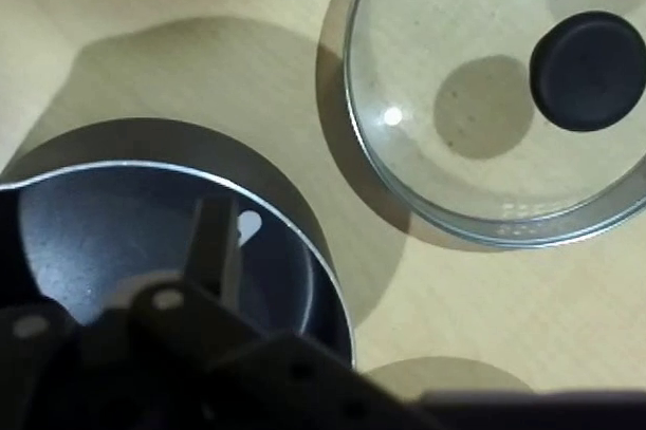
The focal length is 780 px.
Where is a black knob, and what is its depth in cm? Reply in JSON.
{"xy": [590, 71], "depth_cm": 35.0}
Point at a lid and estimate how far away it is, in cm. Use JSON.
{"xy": [525, 6], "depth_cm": 41.8}
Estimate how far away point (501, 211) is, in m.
0.446
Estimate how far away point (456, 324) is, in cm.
46.1
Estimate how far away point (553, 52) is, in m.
0.346
